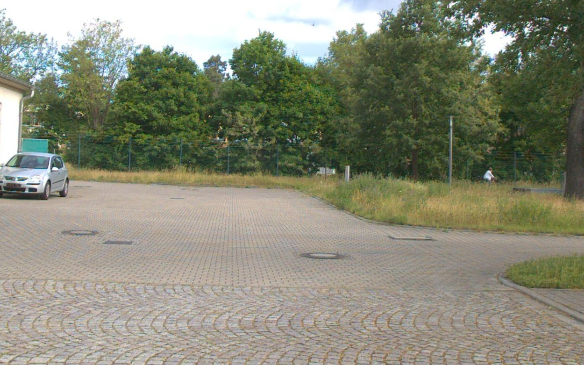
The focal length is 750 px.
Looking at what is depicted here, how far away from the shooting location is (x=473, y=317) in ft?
25.3

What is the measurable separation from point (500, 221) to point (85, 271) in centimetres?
1157

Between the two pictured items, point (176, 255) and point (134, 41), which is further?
point (134, 41)

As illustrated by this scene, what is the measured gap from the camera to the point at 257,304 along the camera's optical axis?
7.90m

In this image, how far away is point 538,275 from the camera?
983 cm

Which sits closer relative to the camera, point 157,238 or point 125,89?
point 157,238

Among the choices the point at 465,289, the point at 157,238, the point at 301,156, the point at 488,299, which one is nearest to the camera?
the point at 488,299

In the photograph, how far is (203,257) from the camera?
39.5ft

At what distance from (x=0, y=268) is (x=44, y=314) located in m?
3.13

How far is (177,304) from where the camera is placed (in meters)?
7.76

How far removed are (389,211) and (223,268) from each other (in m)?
9.73

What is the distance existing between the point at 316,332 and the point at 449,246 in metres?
8.50

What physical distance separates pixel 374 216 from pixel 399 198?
206cm

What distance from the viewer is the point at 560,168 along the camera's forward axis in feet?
98.3

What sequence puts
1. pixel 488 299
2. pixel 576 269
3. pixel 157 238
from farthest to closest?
pixel 157 238 > pixel 576 269 > pixel 488 299

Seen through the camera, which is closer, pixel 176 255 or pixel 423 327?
pixel 423 327

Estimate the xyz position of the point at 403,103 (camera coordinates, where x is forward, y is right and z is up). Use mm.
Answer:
(42741, 6246, 4263)

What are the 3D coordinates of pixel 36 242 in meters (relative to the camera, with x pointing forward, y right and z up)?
(13.60, -4.68, -1.06)

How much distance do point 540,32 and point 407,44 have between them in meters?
31.7

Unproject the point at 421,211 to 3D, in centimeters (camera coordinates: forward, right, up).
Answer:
(1932, 325, -69)

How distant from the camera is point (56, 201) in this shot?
23.7 metres

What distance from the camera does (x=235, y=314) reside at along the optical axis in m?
7.43

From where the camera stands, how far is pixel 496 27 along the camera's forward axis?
1138 cm
